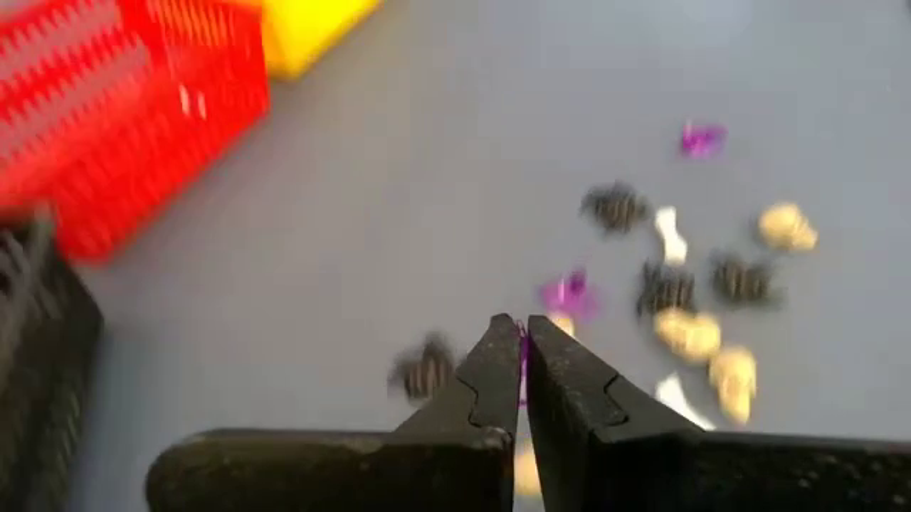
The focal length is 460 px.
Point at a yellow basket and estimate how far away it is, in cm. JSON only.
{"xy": [305, 23], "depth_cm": 26.8}
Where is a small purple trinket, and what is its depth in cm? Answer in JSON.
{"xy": [703, 137], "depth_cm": 25.4}
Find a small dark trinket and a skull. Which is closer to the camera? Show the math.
Small dark trinket: pixel (669, 283), depth ≈ 20.2 cm
Skull: pixel (732, 367), depth ≈ 17.1 cm
Compare the depths: 17.1 < 20.2
Closer: skull
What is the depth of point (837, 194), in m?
0.233
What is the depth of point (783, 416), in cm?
17.3
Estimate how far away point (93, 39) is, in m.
0.254
